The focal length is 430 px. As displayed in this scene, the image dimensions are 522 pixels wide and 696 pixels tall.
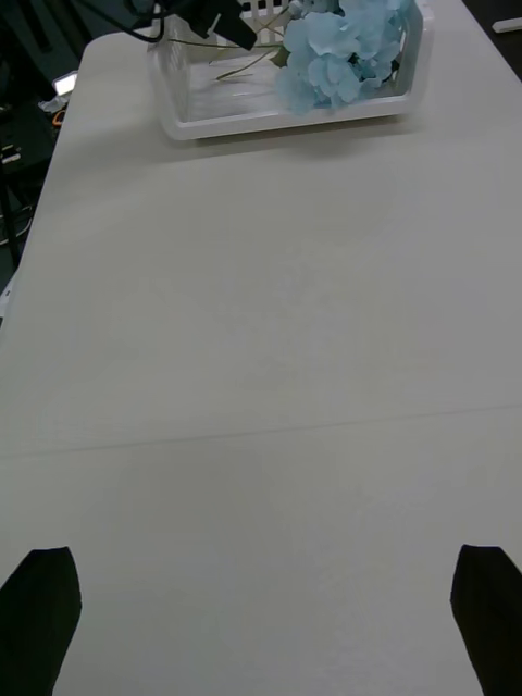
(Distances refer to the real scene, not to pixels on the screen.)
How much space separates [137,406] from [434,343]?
0.300m

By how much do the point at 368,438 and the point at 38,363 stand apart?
0.351 meters

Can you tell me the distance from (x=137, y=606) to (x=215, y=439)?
145mm

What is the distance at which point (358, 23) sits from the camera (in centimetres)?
51.1

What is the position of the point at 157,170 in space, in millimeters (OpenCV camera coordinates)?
(-143, -261, 619)

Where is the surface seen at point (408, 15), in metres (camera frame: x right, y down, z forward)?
(0.206, -0.449, 0.568)

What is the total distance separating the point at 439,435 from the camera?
0.375 metres

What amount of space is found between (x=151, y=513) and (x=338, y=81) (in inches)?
21.90

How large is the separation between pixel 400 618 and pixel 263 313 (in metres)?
0.298

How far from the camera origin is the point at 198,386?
42.6 centimetres

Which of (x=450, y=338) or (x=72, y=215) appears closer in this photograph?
(x=450, y=338)

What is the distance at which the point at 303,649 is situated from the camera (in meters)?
0.306

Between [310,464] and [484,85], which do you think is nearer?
[310,464]

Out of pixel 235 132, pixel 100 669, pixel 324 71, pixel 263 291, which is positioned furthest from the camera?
pixel 235 132

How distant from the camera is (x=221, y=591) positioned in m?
0.330

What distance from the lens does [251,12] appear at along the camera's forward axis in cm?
69.7

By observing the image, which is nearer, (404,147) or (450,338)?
(450,338)

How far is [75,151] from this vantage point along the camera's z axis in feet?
2.197

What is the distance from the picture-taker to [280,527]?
1.147ft

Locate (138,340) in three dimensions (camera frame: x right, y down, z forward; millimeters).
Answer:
(-126, -9, 463)

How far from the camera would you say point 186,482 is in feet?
1.238

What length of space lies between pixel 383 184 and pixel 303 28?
0.211 meters

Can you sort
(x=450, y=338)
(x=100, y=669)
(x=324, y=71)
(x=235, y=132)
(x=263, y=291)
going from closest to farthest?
(x=100, y=669), (x=450, y=338), (x=263, y=291), (x=324, y=71), (x=235, y=132)
